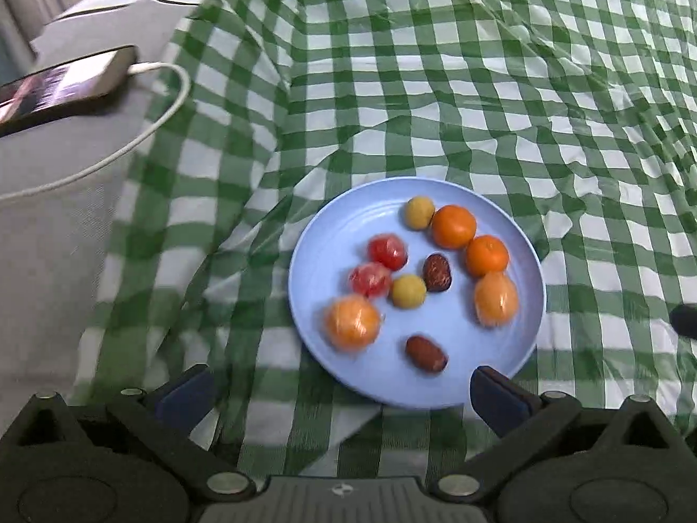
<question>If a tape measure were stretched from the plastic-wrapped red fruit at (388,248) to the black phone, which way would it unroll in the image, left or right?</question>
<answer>left</answer>
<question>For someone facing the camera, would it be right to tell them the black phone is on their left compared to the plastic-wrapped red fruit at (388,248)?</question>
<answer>no</answer>
